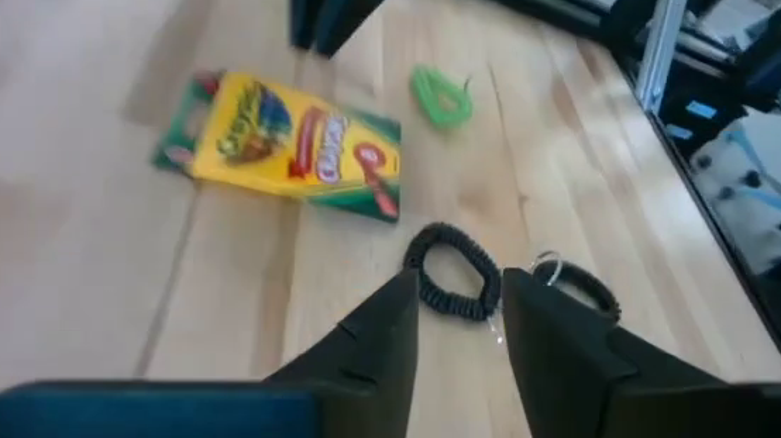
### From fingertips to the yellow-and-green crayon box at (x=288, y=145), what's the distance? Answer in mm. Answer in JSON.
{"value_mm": 145}

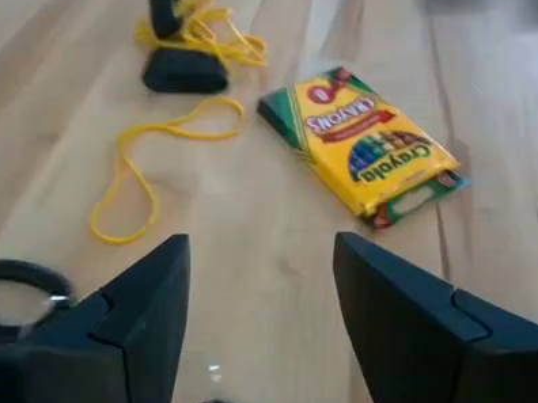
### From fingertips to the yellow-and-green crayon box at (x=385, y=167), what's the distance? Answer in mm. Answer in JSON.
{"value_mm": 155}

